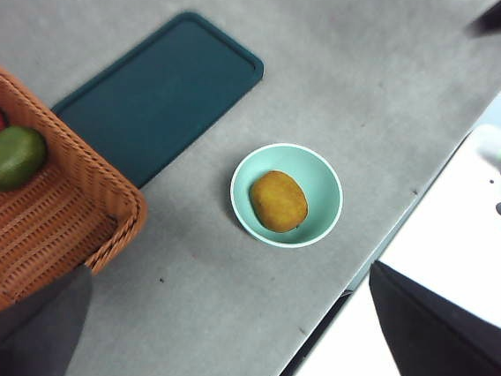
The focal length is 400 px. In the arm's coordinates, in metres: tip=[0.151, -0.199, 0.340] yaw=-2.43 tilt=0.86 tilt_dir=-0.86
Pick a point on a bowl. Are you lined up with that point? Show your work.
Bowl: pixel (249, 173)
Where the gripper would land if lowered straight down: (232, 362)
Gap right in the image ≈ 0.020 m
Gap up in the image ≈ 0.198 m
Image right, in the arm's axes = (cos(yaw), sin(yaw)) = (cos(-2.43), sin(-2.43)) = (-0.757, -0.653)
Image up, in the arm's axes = (-sin(yaw), cos(yaw)) = (0.653, -0.757)
Move = gap right · image right + gap up · image up = 0.020 · (-0.757, -0.653) + 0.198 · (0.653, -0.757) = (0.114, -0.163) m
Goal = tip + move = (0.151, -0.199) + (0.114, -0.163) = (0.265, -0.362) m
Distance to move = √(0.114² + (-0.163)²) = 0.199 m
Lined up (within 0.02 m)? 0.199 ≥ 0.02, so no
